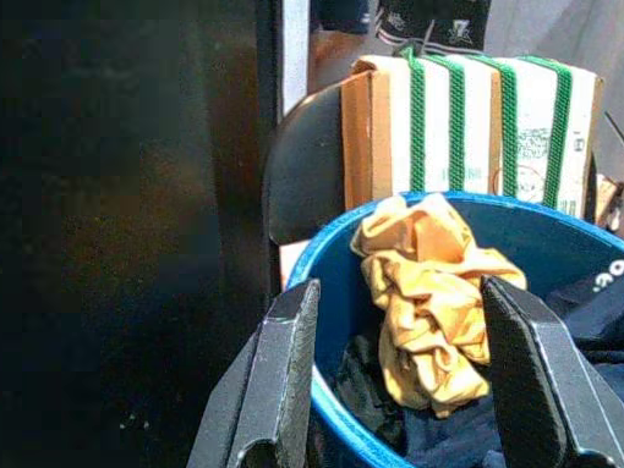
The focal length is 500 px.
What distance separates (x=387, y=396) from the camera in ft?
1.292

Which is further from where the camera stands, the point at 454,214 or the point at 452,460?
the point at 454,214

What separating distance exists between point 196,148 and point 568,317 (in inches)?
10.57

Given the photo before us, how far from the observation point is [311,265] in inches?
13.82

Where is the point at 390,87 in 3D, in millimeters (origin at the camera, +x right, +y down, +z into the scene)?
(70, -129, 435)

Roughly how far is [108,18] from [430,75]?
0.326 m

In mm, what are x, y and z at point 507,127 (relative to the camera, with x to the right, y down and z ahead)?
(186, -101, 462)

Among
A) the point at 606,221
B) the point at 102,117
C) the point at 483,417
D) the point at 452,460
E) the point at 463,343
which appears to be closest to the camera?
the point at 102,117

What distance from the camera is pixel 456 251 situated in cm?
38.1

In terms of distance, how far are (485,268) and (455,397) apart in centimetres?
9.9

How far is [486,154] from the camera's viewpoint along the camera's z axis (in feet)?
1.516

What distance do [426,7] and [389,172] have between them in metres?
0.819

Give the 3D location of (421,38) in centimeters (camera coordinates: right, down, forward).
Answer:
(25.4, -45.1, 113.1)

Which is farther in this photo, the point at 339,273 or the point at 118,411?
the point at 339,273

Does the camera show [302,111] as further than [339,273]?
Yes

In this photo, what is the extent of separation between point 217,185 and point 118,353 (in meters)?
0.117

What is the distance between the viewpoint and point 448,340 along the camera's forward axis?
13.99 inches

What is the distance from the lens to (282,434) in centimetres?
7.0

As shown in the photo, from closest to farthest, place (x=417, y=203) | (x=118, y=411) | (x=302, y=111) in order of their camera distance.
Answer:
1. (x=118, y=411)
2. (x=417, y=203)
3. (x=302, y=111)

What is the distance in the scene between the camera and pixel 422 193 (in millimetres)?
432

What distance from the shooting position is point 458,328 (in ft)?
1.193

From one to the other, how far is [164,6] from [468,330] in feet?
0.939

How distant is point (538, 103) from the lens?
46.3cm
